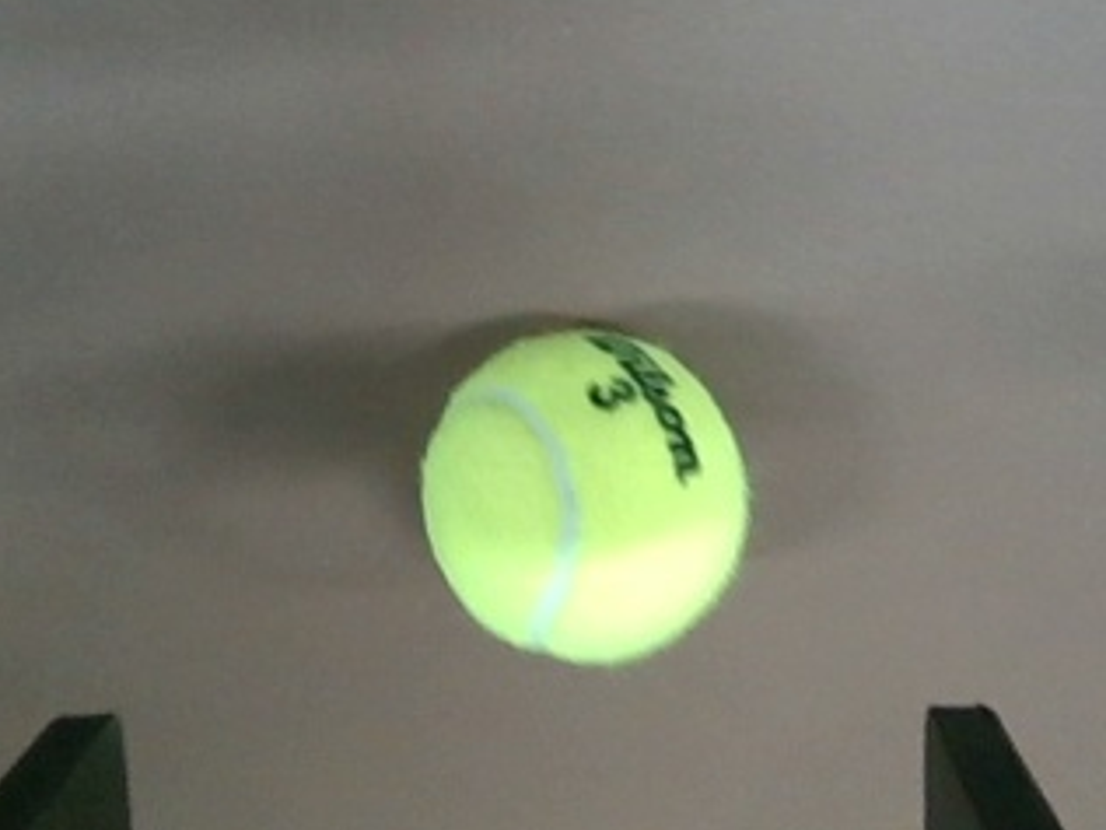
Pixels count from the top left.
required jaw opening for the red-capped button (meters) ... can't see any red-capped button
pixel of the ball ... column 589, row 492
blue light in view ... nope
